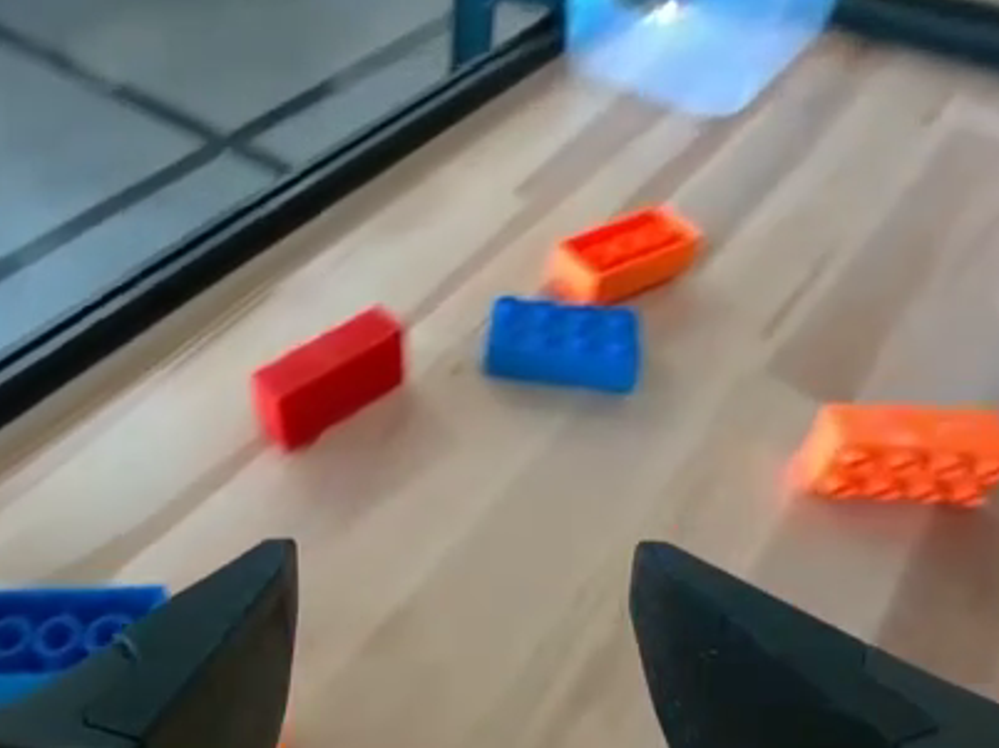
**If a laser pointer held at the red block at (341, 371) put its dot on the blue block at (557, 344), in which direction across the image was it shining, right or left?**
Right.

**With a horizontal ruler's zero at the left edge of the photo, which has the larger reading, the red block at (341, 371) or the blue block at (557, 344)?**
The blue block.

